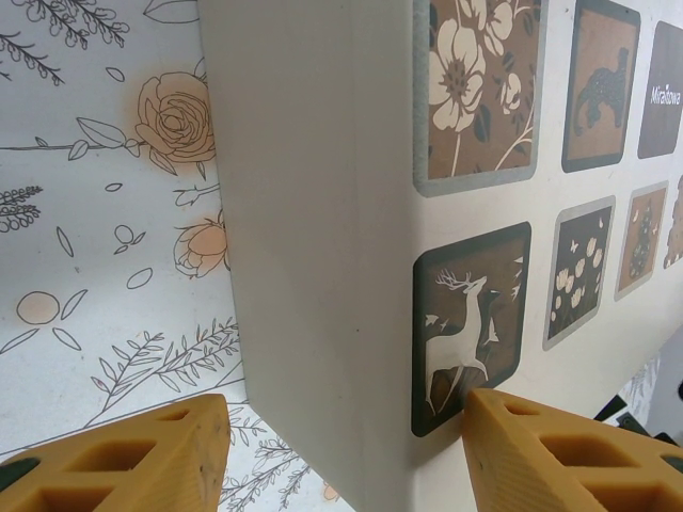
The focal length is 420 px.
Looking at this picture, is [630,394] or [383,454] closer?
[383,454]

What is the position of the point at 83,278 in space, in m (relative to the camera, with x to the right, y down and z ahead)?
(-0.070, 0.006, 0.116)

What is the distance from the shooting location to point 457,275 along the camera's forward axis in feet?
0.262

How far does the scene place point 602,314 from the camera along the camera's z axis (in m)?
0.138

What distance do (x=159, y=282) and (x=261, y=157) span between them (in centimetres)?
5.4

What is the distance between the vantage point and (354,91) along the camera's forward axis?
0.073 meters

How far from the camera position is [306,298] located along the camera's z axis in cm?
10.1

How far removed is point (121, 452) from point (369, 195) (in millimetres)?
63

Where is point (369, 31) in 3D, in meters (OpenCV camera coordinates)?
(0.005, -0.036, 0.067)

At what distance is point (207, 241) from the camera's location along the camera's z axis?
0.447 ft

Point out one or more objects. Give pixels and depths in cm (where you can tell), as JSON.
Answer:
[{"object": "dark card", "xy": [667, 91]}, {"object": "white deer", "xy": [457, 350], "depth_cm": 8.5}]

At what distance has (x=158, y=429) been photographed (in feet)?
0.244

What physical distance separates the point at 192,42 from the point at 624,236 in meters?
0.148

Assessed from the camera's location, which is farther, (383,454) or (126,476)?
(383,454)

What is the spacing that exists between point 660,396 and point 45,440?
802 mm

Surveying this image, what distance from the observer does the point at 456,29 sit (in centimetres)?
6.7

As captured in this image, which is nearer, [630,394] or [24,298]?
[24,298]

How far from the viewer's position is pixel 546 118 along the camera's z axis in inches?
3.55
